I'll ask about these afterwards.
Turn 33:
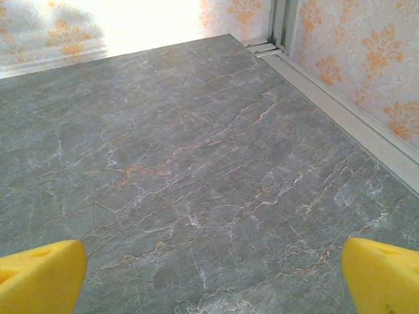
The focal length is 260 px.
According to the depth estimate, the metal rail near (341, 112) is 0.31 m from the camera.
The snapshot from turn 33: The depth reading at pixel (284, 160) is 0.23 m.
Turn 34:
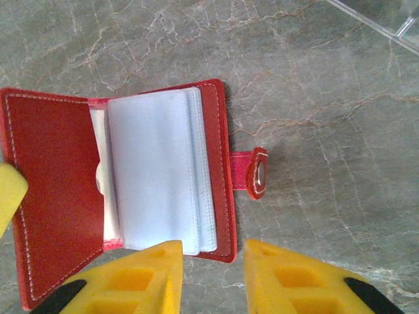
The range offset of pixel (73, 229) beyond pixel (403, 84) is 0.03 m.
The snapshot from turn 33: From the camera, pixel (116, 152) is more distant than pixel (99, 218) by 0.05 m.
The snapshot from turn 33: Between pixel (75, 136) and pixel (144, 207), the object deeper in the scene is pixel (75, 136).
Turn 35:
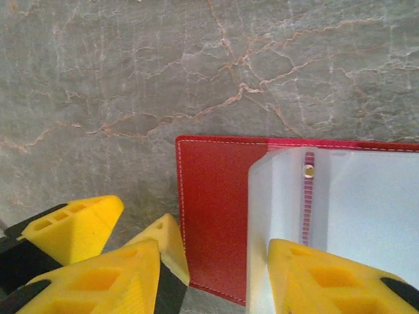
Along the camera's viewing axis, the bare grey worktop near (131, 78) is 0.19 m out.
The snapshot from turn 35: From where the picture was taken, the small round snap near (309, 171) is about 0.13 m away.
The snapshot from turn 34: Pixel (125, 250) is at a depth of 0.19 m.
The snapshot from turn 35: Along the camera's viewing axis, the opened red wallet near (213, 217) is 0.16 m out.
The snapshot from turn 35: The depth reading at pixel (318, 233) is 0.13 m.
